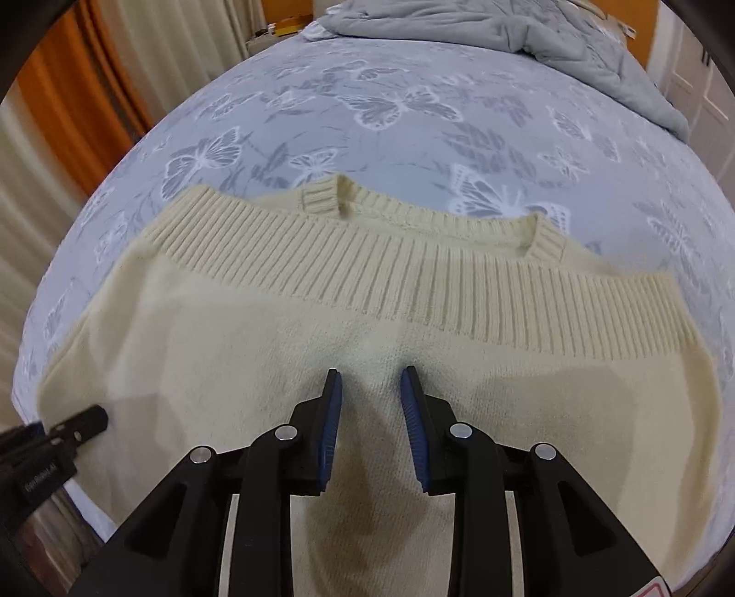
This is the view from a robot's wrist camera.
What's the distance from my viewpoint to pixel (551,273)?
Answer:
14.7 cm.
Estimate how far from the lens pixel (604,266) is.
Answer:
15.0 cm.
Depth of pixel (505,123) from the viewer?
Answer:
26.2 cm.
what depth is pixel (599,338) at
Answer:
12.4 cm.
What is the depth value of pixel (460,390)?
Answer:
11.8 cm.
